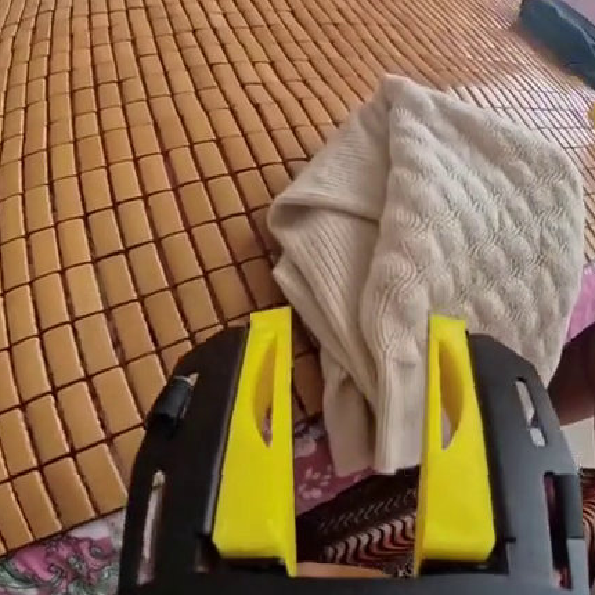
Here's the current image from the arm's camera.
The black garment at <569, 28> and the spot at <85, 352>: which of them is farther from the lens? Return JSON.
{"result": "black garment at <569, 28>"}
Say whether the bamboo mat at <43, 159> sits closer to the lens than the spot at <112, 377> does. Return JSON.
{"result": false}
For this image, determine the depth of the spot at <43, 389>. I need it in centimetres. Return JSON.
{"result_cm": 24.4}
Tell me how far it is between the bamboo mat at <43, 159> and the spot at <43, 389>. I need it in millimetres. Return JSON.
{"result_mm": 210}
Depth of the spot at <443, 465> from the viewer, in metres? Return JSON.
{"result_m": 0.070}
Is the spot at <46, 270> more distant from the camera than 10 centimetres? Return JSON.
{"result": true}
